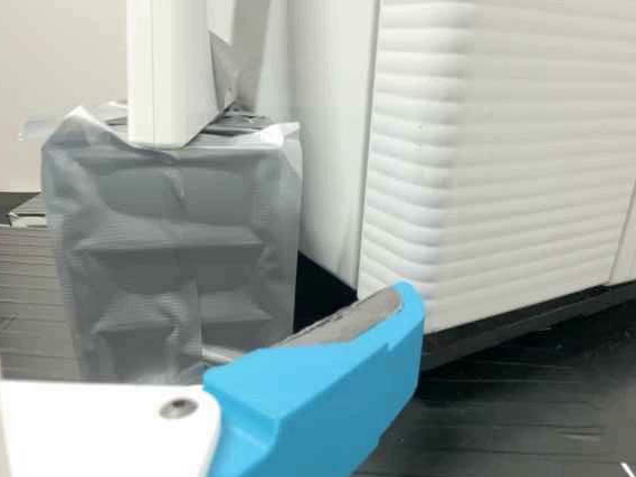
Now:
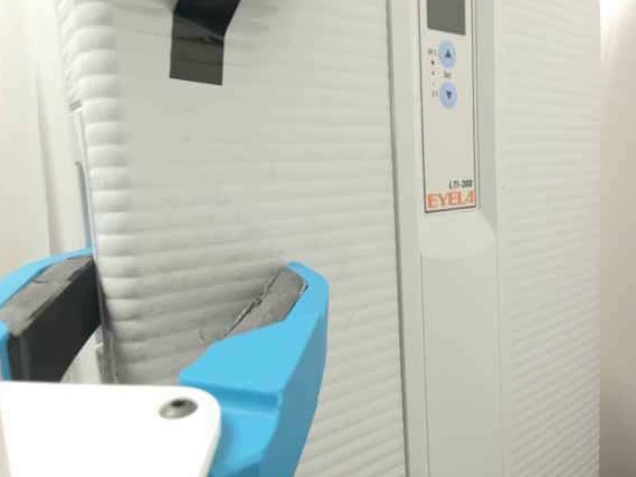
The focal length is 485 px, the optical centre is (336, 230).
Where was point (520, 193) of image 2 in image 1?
out of view
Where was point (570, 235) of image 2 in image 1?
out of view
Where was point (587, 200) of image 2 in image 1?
out of view
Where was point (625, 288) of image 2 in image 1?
out of view
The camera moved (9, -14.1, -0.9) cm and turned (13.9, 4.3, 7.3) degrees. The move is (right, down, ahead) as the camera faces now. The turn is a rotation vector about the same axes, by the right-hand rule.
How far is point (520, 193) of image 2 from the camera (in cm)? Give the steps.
Match in image 1: out of view, so can't triangulate
Depth ≈ 23.9 cm
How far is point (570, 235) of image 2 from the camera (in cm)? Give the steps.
Match in image 1: out of view, so can't triangulate
Depth ≈ 26.7 cm
